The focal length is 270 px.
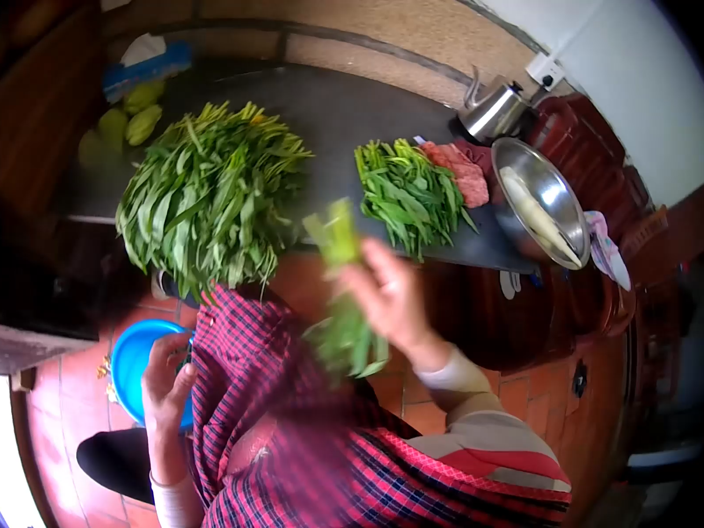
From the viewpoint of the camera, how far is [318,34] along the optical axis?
47.0cm

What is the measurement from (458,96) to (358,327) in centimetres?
71.7

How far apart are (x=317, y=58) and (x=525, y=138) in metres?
0.616

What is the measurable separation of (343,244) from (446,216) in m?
0.312

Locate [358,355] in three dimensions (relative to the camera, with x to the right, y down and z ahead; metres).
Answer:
(0.008, 0.103, 0.294)

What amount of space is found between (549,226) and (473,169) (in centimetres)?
21.7

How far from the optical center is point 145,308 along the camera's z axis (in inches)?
27.70

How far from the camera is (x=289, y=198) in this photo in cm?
41.7

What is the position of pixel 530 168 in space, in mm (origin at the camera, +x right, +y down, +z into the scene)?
(453, -235, 540)

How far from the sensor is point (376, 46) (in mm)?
513

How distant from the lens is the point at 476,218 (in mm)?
551

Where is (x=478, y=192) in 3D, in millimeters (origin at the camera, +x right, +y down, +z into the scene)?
(273, -152, 524)

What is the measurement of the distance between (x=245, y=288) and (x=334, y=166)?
27.8cm

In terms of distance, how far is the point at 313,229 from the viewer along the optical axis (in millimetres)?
247

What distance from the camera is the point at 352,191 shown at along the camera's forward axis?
0.454 metres

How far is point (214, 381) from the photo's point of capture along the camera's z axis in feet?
1.446

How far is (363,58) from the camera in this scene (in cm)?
54.7

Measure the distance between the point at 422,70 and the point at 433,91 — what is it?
7.6 centimetres
